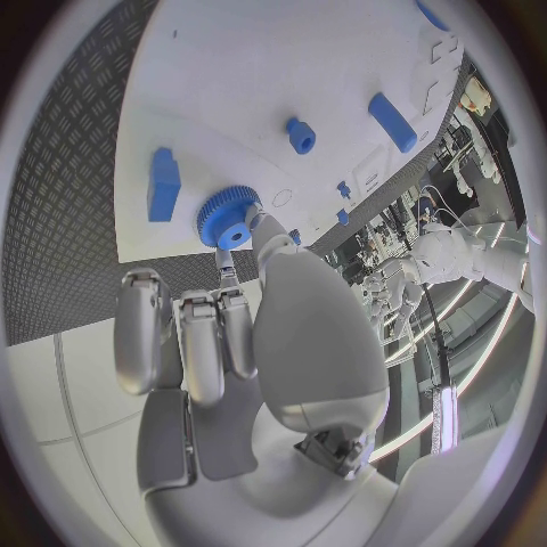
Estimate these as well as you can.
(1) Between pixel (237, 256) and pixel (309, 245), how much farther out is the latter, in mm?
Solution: 169 mm
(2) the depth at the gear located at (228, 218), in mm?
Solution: 115 mm
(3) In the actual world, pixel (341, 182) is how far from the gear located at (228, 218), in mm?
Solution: 164 mm
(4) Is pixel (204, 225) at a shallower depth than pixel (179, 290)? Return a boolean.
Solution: true
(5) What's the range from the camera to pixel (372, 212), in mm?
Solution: 474 mm
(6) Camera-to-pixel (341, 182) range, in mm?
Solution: 186 mm
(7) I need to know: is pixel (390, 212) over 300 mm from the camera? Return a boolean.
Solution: true
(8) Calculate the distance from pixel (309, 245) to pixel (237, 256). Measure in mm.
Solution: 235 mm
